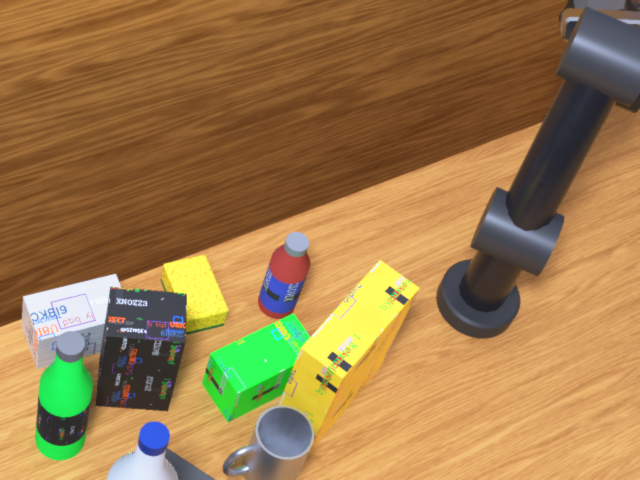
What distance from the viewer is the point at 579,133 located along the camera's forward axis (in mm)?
1552

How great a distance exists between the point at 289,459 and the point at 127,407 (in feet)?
0.77

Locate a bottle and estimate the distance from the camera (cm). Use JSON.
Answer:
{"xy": [285, 277], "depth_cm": 167.0}

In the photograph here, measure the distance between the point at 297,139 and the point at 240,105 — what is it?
223 millimetres

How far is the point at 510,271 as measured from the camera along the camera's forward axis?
1704mm

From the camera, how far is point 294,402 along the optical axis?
62.00 inches

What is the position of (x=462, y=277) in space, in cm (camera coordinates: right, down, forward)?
(19.8, 5.2, 180.5)

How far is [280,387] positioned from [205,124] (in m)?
0.67

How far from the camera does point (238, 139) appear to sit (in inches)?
89.95

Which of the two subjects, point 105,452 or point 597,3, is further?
point 597,3

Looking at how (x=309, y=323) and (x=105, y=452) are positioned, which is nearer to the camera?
(x=105, y=452)

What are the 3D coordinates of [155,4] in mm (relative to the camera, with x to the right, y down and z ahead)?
(-235, -337, 1863)

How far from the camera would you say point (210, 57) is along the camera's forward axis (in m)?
2.04

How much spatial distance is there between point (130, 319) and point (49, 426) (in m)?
0.16

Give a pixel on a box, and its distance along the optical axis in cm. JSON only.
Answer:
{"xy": [254, 367], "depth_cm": 160.8}

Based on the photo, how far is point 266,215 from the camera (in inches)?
101.34

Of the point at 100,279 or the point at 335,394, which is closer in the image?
the point at 335,394

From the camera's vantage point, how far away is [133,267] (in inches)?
96.43

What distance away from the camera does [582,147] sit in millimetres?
1568
